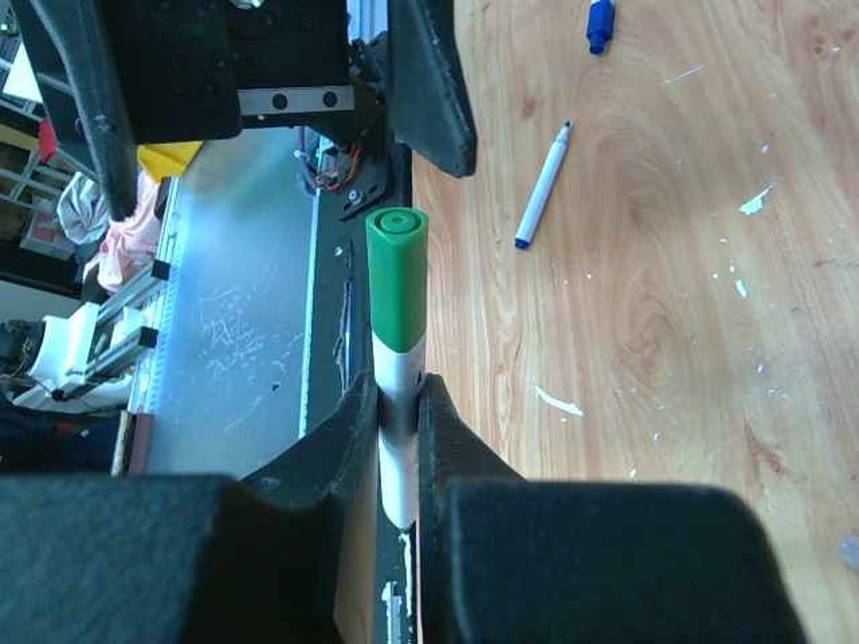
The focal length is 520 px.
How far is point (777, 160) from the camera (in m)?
0.24
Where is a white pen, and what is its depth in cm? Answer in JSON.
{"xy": [556, 153], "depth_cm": 33.0}
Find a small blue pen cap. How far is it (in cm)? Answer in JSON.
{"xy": [600, 27], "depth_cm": 32.6}
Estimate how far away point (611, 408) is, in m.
0.27
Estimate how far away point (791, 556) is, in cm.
20.2
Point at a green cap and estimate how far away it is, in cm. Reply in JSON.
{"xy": [397, 231], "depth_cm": 9.9}
